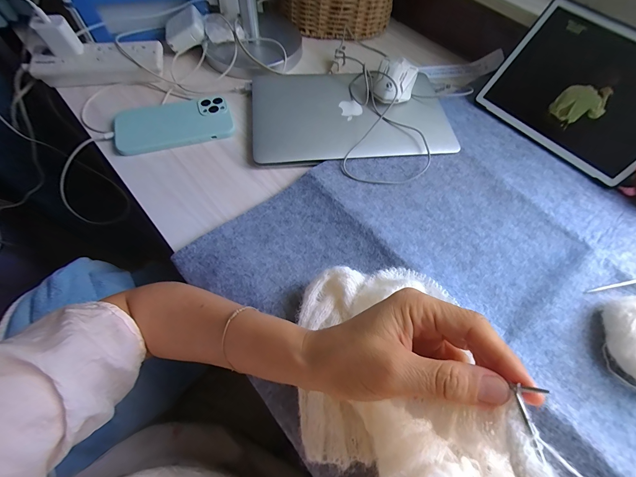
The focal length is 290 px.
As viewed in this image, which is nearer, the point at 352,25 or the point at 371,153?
the point at 371,153

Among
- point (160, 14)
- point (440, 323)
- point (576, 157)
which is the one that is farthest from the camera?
point (160, 14)

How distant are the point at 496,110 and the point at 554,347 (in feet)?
1.227

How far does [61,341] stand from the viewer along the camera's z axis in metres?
0.210

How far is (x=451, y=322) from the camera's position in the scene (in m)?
0.160

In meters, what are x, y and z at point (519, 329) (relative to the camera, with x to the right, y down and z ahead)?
(0.216, 0.097, 0.311)

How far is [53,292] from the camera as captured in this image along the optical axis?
0.356 metres

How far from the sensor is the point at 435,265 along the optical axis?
1.105 feet

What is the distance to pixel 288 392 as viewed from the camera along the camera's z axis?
263 mm

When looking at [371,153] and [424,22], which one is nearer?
[371,153]

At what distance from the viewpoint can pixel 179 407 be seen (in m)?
0.446

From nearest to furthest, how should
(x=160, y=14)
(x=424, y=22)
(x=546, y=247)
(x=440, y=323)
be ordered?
(x=440, y=323)
(x=546, y=247)
(x=160, y=14)
(x=424, y=22)

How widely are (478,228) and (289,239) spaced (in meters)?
0.242

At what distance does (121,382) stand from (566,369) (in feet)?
1.415

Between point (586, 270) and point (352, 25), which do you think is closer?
point (586, 270)

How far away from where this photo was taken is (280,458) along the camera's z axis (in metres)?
0.450

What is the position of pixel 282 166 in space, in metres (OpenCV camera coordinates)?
(-0.051, -0.101, 0.410)

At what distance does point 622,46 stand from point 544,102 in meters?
0.094

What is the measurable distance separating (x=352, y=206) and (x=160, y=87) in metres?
0.401

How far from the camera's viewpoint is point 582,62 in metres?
0.411

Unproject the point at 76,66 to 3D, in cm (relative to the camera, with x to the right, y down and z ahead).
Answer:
(-38.1, -27.2, 46.1)

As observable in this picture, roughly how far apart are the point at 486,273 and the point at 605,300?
13.0 centimetres

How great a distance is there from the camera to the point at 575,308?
323 mm
